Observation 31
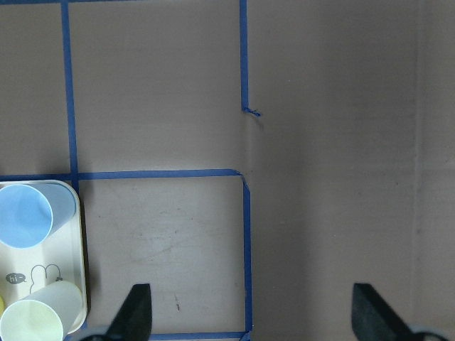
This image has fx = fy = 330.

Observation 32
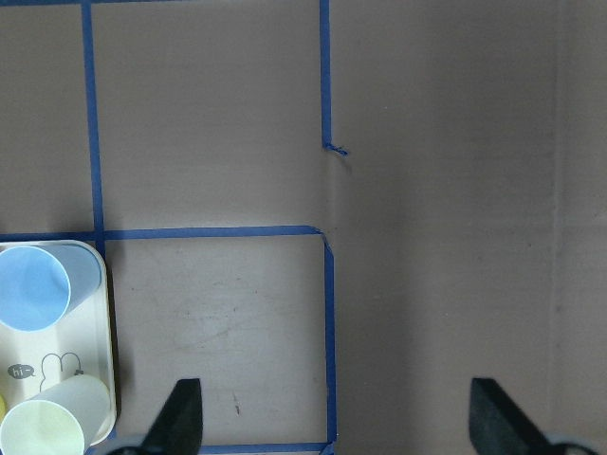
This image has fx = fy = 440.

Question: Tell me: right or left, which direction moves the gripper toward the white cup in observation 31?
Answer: Left.

